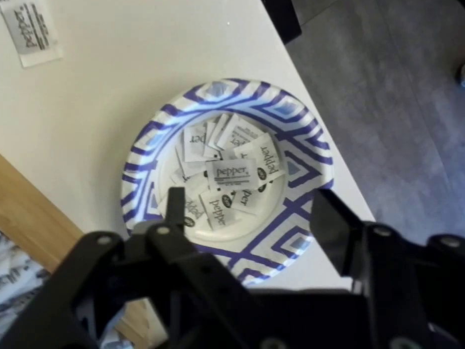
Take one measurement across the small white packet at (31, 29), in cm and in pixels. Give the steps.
Physical size ≈ 2.7 cm
Opposite edges: (11, 37), (53, 22)
Apparent size = √((53 - 11)² + (37 - 22)²) = 45 px
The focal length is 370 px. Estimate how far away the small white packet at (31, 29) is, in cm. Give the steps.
Distance = focal length · physical size / apparent size = 370 · 2.7 / 45 = 22.2 cm
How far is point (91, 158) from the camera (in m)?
0.257
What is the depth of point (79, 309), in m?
0.087
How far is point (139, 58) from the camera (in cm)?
24.4
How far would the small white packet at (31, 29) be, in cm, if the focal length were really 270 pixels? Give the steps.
Distance = focal length · physical size / apparent size = 270 · 2.7 / 45 = 16.2 cm
